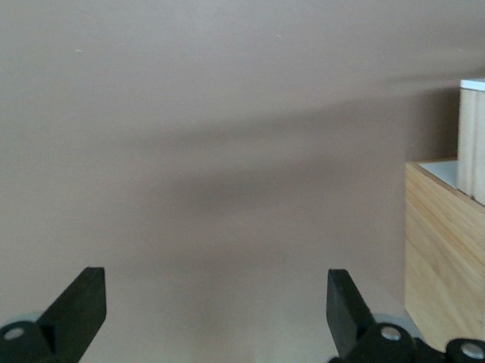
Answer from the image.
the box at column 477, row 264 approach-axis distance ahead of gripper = 230 millimetres.
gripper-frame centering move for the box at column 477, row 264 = Right 263 millimetres, down 98 millimetres.
